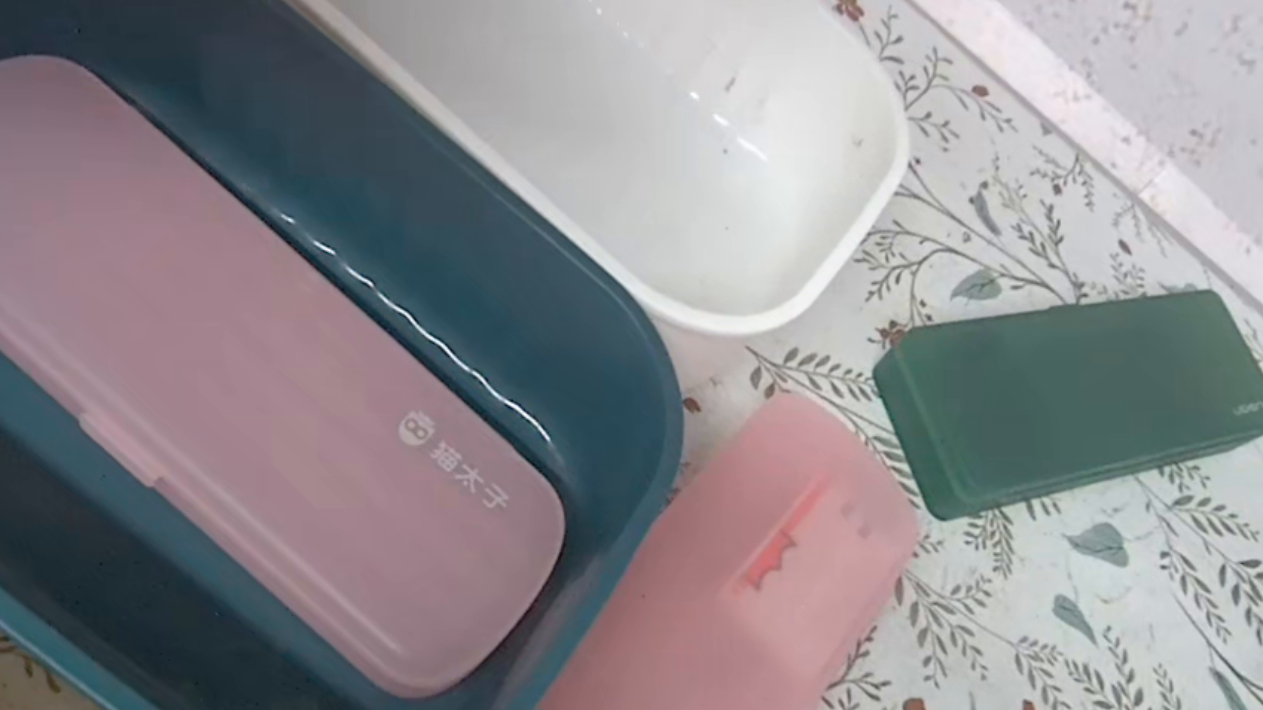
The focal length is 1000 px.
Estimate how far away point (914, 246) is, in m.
0.45
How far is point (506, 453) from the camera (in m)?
0.30
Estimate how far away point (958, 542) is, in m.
0.39
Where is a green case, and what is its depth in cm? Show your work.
Location: (1033, 402)
Endpoints: (1056, 308), (1100, 479)
Size in the image = √((1100 − 1056)² + (479 − 308)²) = 177 px
Actual size ≈ 7.2 cm
Distance from the camera = focal length × actual size ÷ size in the image = 1000 × 7.2 ÷ 177 = 40.7 cm
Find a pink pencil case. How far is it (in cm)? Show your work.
Location: (229, 377)
Endpoints: (119, 461), (302, 257)
Size in the image = √((302 − 119)² + (461 − 257)²) = 274 px
Actual size ≈ 7.8 cm
Distance from the camera = focal length × actual size ÷ size in the image = 1000 × 7.8 ÷ 274 = 28.5 cm
